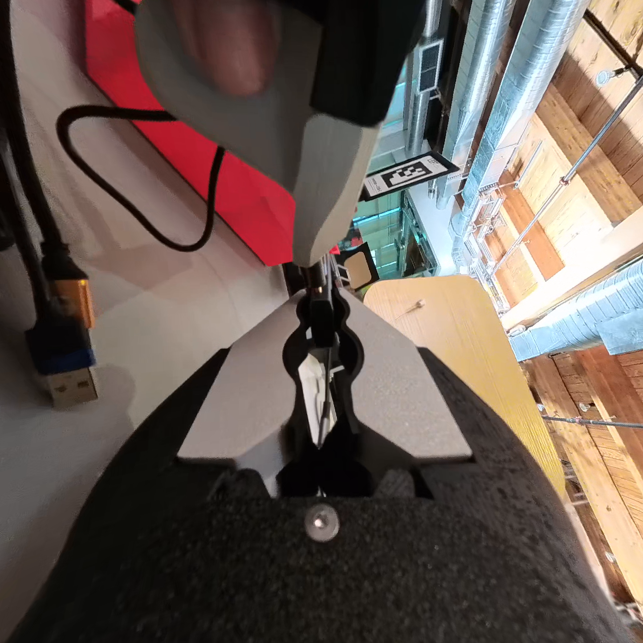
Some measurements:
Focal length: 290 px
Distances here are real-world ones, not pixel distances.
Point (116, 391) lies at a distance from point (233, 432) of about 88 mm.
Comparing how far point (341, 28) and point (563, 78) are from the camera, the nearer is point (341, 28).
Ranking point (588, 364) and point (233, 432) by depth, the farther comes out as point (588, 364).
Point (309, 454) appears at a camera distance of 204 mm.
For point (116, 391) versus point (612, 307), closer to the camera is point (116, 391).
